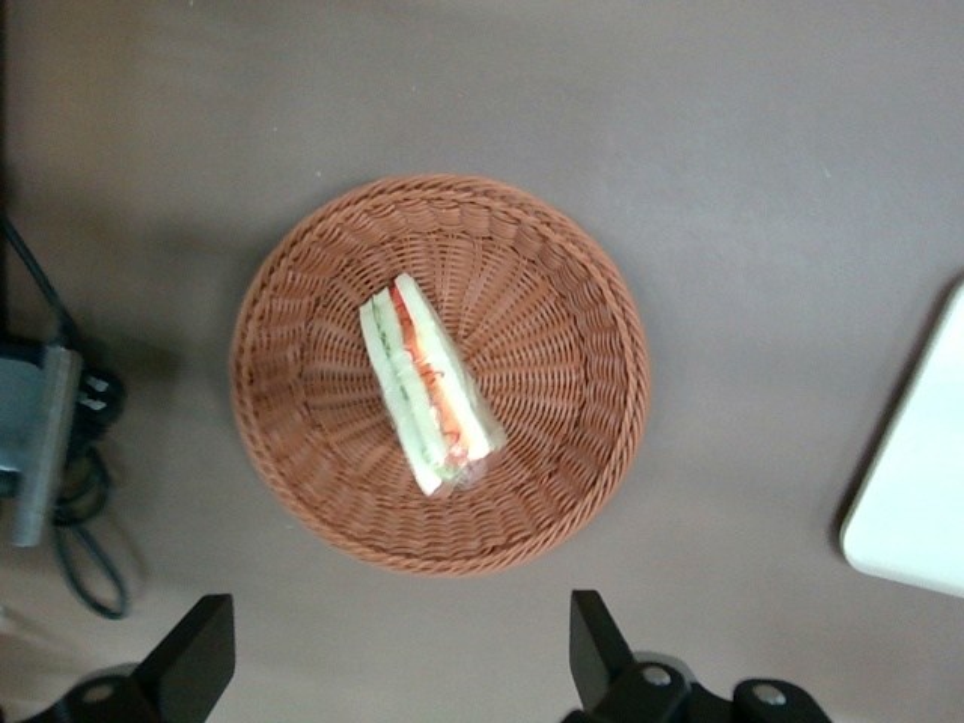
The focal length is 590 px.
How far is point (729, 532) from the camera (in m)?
0.496
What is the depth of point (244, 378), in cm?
40.5
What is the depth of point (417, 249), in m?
0.424
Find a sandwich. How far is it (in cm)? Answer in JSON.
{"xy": [425, 384], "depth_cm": 36.3}
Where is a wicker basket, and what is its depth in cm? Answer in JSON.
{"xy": [573, 439], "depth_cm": 45.9}
